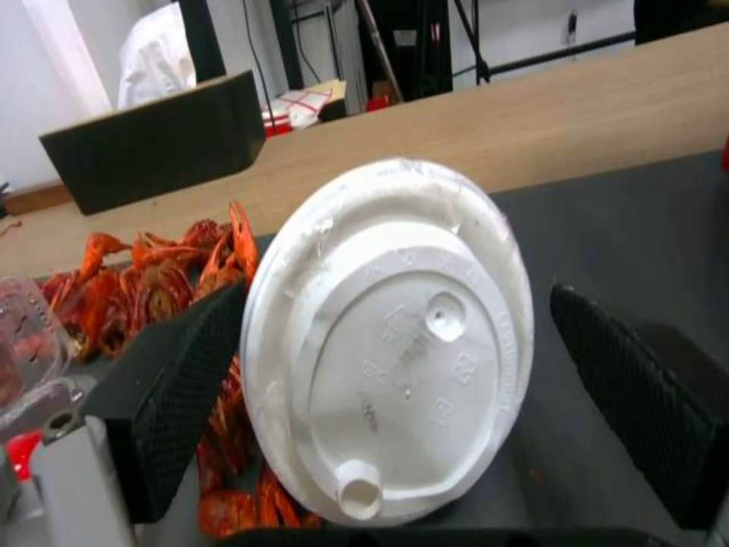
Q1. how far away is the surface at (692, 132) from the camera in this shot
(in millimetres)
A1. 262 millimetres from the camera.

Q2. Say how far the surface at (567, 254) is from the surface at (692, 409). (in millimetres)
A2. Straight line: 143 millimetres.

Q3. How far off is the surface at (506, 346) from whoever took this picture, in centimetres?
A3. Its depth is about 10.5 centimetres.

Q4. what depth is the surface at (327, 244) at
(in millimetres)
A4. The camera is 101 millimetres from the surface at (327, 244).

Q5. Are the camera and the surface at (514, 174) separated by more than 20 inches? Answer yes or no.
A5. No

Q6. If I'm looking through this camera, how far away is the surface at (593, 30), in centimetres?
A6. Close to 227.0 centimetres.

